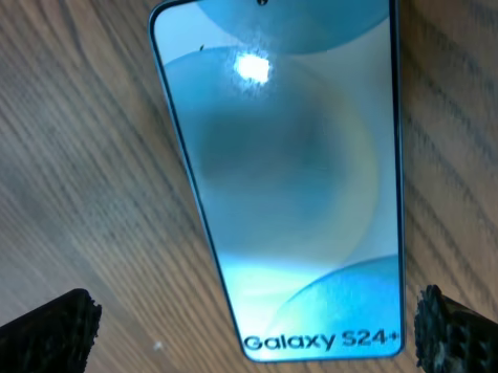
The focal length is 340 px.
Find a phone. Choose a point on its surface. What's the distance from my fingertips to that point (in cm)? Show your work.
Where the fingertips would meet: pixel (257, 309), depth ~ 9.5 cm
Phone: pixel (277, 67), depth ~ 10.5 cm
Forward = object depth - fingertip depth = 10.5 - 9.5 = 1.0 cm
Right of the fingertips ~ 0.6 cm
Down from the fingertips ~ -7.1 cm
Straight-line distance = sqrt(forward**2 + right**2 + down**2) = sqrt(1.0**2 + 0.6**2 + (-7.1)**2) = 7.2 cm
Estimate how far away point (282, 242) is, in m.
0.131
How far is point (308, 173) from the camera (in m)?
0.118
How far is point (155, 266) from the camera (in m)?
0.155
